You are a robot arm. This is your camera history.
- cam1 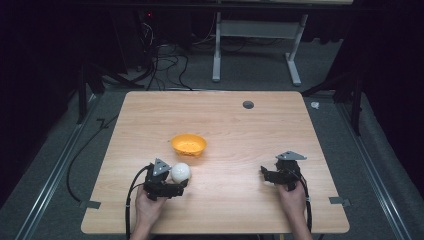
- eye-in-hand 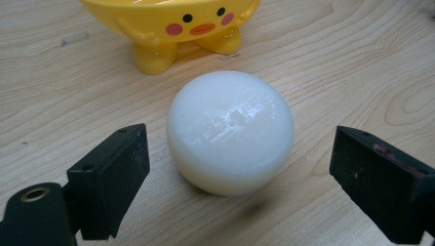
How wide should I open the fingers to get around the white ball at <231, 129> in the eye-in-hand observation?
6.2 centimeters

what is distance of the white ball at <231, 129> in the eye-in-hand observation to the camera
10.2 centimeters

